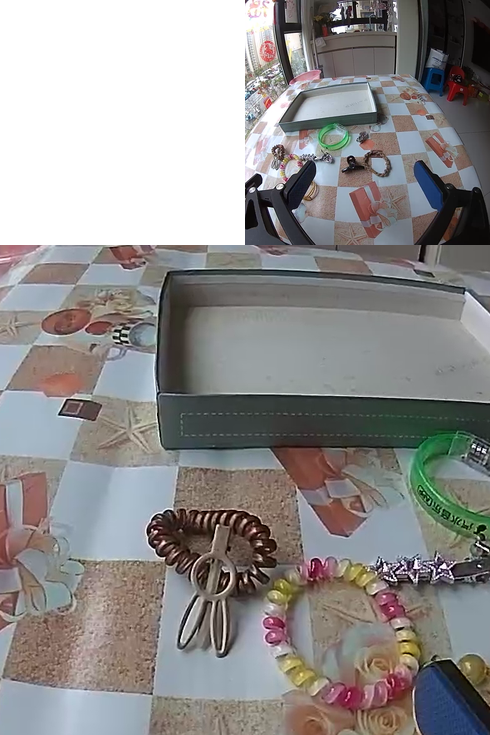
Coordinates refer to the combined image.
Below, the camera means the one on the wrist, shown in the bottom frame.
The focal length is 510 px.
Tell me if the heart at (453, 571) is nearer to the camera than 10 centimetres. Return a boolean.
False
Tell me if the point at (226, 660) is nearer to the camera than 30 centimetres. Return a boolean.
True
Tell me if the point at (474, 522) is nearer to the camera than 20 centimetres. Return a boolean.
False
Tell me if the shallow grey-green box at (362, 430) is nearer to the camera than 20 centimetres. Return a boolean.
False
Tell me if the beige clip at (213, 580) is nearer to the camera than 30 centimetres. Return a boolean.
True
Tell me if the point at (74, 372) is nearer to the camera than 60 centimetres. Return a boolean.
True
